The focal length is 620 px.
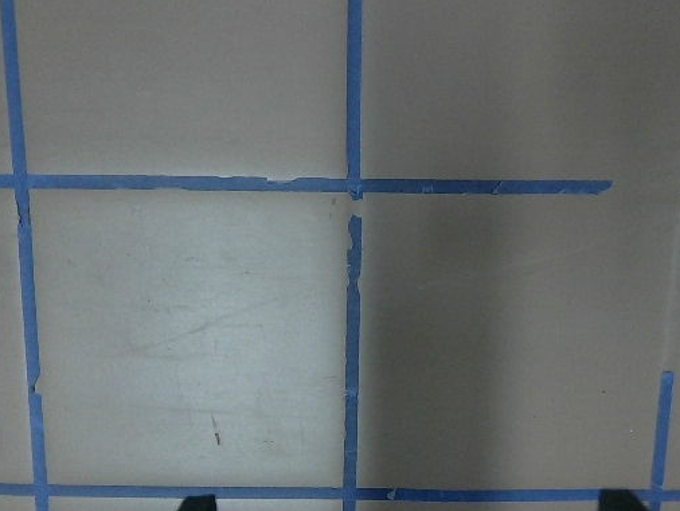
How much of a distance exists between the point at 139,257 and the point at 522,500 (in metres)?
0.347

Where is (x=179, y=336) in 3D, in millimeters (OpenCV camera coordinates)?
(-120, 61, 467)

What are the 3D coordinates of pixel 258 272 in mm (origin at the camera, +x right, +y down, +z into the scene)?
(-60, 12, 460)

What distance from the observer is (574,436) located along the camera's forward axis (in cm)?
47.2

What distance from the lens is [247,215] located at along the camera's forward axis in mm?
455

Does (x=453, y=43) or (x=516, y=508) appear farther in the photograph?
(x=516, y=508)

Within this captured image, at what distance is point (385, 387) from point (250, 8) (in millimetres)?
288

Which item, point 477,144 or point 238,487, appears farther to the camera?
point 238,487

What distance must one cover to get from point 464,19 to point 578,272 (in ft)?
0.650

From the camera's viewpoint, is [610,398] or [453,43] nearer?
[453,43]

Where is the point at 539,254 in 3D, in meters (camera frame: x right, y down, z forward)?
(0.147, 0.000, 0.455)

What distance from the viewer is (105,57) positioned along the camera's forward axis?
17.42 inches

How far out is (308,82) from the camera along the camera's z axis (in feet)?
1.452

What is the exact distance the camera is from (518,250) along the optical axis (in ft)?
1.492

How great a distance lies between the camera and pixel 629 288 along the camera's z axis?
45.7cm

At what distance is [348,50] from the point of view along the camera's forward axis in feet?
1.441

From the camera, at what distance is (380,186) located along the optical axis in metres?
0.450

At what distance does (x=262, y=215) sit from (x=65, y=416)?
21.7 centimetres

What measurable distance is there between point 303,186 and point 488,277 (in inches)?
5.96

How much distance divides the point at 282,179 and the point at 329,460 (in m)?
0.217

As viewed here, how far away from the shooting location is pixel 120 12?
0.439 metres
